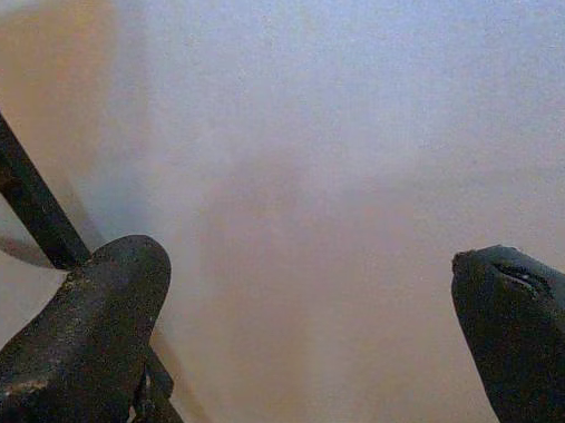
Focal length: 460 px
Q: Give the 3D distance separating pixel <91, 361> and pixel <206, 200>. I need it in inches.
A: Approx. 12.0 in.
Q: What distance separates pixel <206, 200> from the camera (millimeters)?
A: Approx. 366 mm.
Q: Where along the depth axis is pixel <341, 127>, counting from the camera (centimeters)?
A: Approx. 31.4 cm.
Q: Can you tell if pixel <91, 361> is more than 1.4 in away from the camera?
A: Yep.
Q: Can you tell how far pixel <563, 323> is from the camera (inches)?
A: Approx. 2.6 in.
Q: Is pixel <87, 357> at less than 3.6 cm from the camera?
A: Nope.
